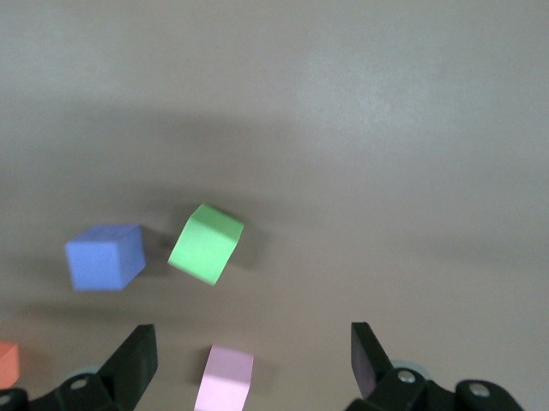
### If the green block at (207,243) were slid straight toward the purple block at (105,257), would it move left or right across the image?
Left.

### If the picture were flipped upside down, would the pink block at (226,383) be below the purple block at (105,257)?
No.

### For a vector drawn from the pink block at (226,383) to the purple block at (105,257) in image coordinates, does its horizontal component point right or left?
Left.

